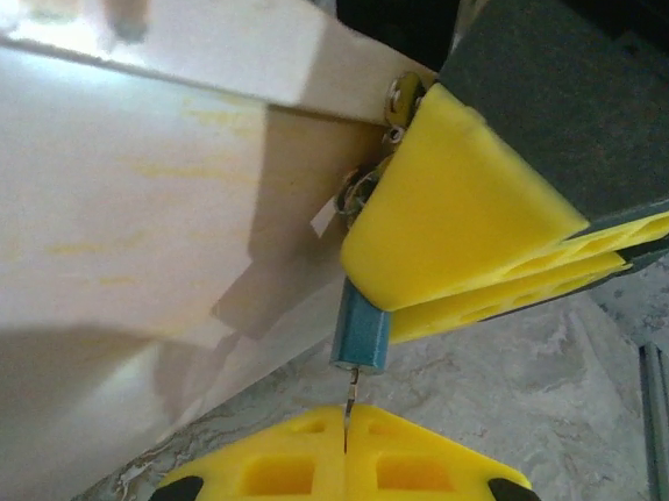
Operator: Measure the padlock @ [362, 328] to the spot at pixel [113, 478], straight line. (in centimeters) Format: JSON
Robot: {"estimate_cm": 11.6}
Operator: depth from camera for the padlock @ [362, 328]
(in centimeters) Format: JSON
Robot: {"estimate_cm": 9.2}
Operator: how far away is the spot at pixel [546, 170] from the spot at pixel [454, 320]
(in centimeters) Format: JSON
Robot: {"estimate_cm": 4.1}
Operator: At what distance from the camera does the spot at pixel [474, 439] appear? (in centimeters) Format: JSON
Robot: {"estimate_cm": 27.0}
